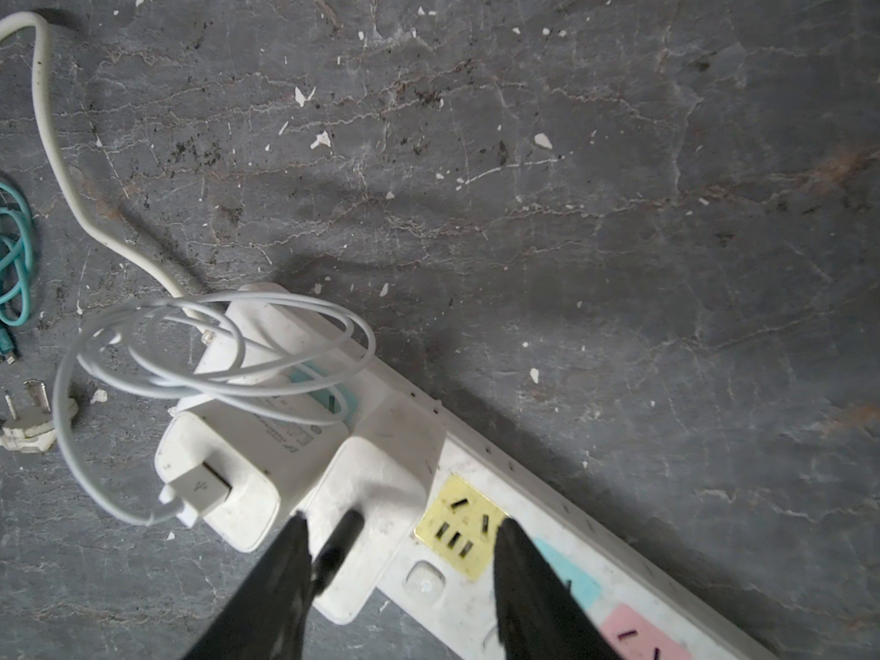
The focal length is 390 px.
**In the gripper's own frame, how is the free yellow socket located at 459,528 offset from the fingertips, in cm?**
2.2 right / 7.0 down / 5.4 forward

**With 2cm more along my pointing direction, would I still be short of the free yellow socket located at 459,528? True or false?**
true

